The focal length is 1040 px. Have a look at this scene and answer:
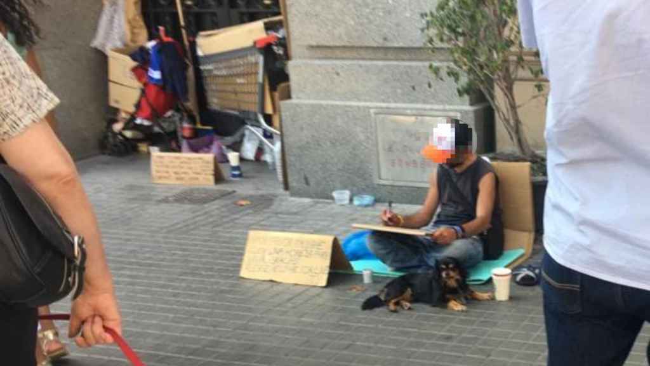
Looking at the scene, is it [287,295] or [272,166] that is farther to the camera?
[272,166]

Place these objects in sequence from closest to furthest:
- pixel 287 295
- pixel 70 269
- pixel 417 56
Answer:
pixel 70 269 → pixel 287 295 → pixel 417 56

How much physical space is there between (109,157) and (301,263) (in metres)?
4.83

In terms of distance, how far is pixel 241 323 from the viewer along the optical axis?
5.27 m

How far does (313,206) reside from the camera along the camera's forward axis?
7617mm

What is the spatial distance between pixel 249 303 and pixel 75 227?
3.27 metres

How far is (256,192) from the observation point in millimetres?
8172

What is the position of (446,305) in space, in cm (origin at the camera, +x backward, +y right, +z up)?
(-524, 61, -61)

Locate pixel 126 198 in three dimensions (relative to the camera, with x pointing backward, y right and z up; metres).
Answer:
(-8.37, -1.59, -0.12)

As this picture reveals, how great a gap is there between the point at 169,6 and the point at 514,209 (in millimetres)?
5292

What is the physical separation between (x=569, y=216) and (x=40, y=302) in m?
1.08

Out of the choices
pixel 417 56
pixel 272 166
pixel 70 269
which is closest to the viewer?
pixel 70 269

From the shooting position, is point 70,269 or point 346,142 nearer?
point 70,269

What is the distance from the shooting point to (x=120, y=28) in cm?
1027

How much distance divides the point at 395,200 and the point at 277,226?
89 centimetres

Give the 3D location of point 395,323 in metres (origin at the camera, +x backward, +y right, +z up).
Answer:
(-5.07, 0.34, -0.68)

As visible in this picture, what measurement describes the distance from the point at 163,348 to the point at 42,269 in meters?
3.02

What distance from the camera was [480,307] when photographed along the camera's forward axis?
5.20 metres

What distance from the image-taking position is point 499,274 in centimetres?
518

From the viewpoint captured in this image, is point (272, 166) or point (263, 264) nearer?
point (263, 264)

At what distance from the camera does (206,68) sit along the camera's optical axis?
953 cm

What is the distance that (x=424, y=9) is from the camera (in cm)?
699

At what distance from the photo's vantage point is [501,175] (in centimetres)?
595
